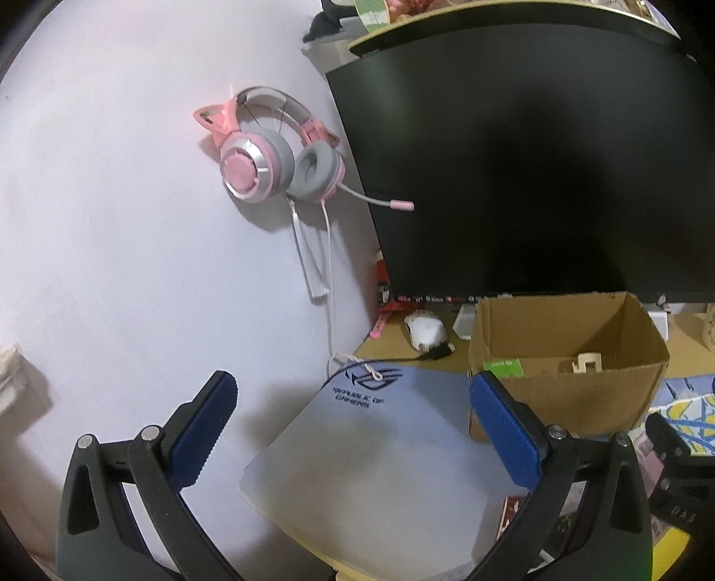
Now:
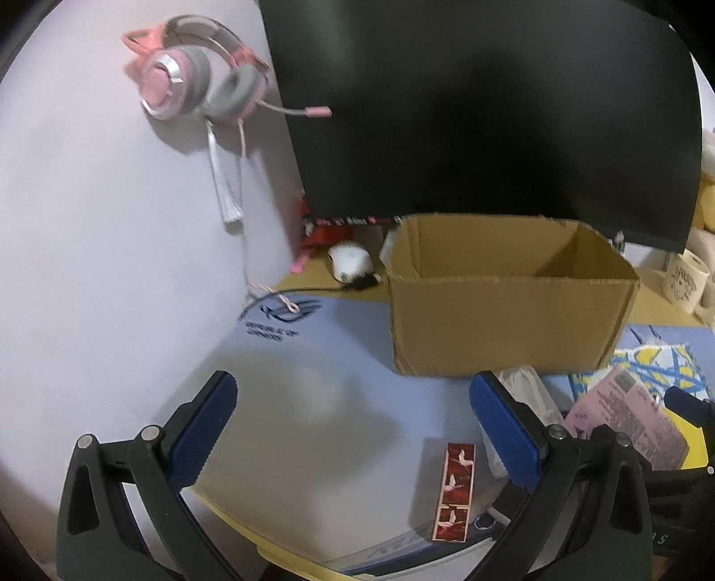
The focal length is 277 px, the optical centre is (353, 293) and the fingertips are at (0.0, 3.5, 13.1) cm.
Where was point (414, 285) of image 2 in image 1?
[486, 365]
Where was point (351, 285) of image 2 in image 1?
[427, 354]
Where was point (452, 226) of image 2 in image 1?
[519, 306]
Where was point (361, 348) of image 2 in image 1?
[439, 416]
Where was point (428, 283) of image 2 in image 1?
[498, 363]
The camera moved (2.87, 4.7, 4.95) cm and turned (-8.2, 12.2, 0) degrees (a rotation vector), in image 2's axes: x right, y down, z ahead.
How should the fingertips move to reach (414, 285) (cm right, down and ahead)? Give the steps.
Match in image 1: (486, 365)
Lens distortion: too large to triangulate
Depth by eye ~ 19.0 cm
Right of the camera = (x - centre x) * depth / focal length = (414 - 353) * 19.0 / 277 = 4.2 cm
Down from the camera = (y - centre y) * depth / focal length = (285 - 293) * 19.0 / 277 = -0.5 cm
Offset = (right, down, depth) - fingertips = (4.2, -0.5, 19.0) - (0.0, 3.5, 13.1) = (4.2, -4.0, 5.9) cm
Between the fingers? no
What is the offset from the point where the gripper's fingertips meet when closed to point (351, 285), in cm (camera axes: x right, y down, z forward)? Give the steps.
Match in image 1: (427, 354)
Lens distortion: too large to triangulate
Depth by eye ~ 39.3 cm
Right of the camera = (x - centre x) * depth / focal length = (351 - 353) * 39.3 / 277 = -0.3 cm
Down from the camera = (y - centre y) * depth / focal length = (285 - 293) * 39.3 / 277 = -1.1 cm
Offset = (right, down, depth) - fingertips = (-0.3, -1.1, 39.3) - (0.0, 3.5, 13.1) = (-0.3, -4.6, 26.2) cm
Between the fingers? no
